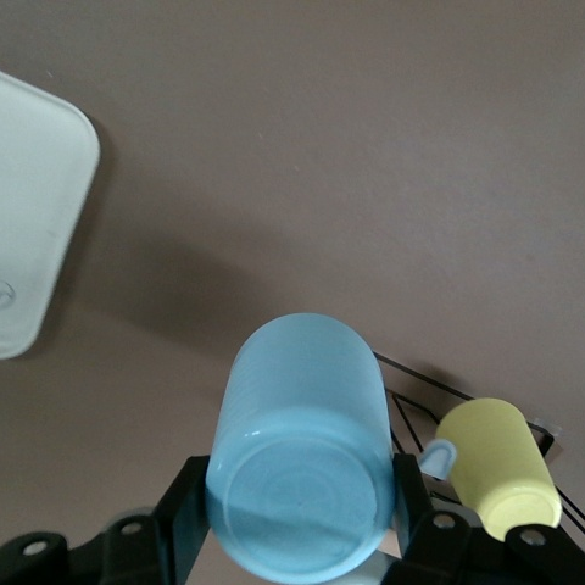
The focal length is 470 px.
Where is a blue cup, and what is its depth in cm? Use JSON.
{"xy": [299, 457], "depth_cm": 13.1}
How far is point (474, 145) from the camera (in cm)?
40.6
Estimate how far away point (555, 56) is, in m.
0.397
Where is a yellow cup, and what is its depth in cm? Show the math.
Pixel: (499, 468)
Endpoints: (455, 488), (539, 452)
Apparent span = √((539 − 455)² + (488 − 452)²) = 91 px
Physical span ≈ 6.6 cm
Depth = focal length × physical span ÷ apparent span = 470 × 6.6 ÷ 91 = 34.1 cm
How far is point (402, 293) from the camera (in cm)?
42.9
